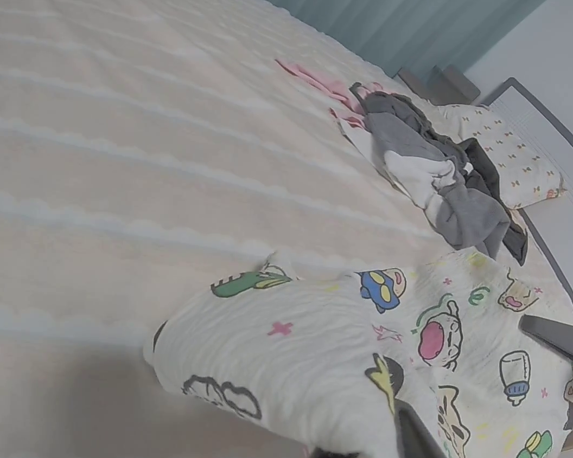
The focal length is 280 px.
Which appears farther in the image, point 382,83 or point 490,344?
point 382,83

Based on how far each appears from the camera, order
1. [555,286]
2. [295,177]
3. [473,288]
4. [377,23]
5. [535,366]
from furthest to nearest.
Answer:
1. [377,23]
2. [555,286]
3. [295,177]
4. [473,288]
5. [535,366]

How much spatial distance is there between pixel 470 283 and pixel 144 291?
22.1 centimetres

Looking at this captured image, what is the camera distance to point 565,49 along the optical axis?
0.888 meters

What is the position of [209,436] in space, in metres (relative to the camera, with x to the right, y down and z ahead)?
(-0.048, 0.107, 0.130)

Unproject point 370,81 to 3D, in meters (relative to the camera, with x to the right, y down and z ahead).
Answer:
(0.245, -0.487, 0.841)

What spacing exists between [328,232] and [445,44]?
1.778m

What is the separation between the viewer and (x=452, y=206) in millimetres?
409

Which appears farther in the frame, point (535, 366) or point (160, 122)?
point (160, 122)

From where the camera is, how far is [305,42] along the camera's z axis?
74.9 centimetres

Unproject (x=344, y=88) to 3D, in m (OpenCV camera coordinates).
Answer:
(0.112, -0.310, 0.582)

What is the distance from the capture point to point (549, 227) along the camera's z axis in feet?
2.970

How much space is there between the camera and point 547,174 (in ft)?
2.888

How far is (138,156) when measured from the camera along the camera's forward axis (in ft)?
0.806

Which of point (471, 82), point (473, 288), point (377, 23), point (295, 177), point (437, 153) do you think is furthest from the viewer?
point (471, 82)

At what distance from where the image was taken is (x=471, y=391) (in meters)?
0.123

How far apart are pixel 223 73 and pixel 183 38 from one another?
100mm

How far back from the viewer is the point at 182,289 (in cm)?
18.9

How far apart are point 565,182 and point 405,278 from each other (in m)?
1.357

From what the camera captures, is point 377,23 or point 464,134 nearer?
point 464,134

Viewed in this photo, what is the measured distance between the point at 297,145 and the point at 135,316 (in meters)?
0.284

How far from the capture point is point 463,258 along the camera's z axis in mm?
192

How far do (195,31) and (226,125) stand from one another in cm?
27.2
